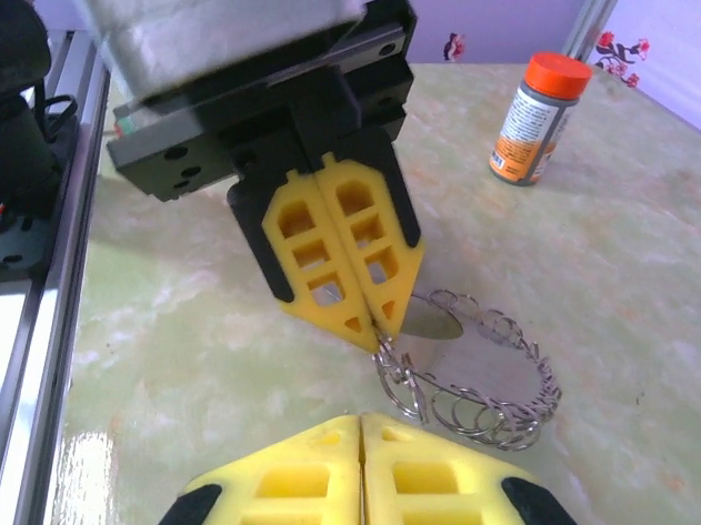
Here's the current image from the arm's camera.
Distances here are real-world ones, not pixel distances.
The straight-line distance between the spot at x=573, y=242 and the spot at x=303, y=243 is 31.9 cm.
As for the spot at x=303, y=243 and the spot at x=289, y=397, the farther away is the spot at x=289, y=397.
In terms of distance to the camera, between the spot at x=544, y=236 and the spot at x=493, y=86 the larger belongs to the spot at x=493, y=86.
The distance between the lens and the spot at x=573, y=242 is 37.3 cm.
